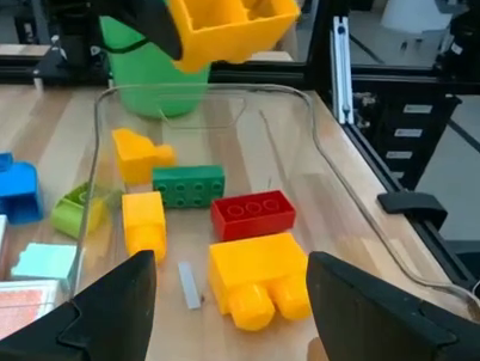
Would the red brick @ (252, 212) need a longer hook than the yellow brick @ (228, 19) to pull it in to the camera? yes
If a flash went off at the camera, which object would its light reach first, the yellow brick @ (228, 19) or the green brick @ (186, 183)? the yellow brick
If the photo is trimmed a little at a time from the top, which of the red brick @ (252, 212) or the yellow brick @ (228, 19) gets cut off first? the yellow brick
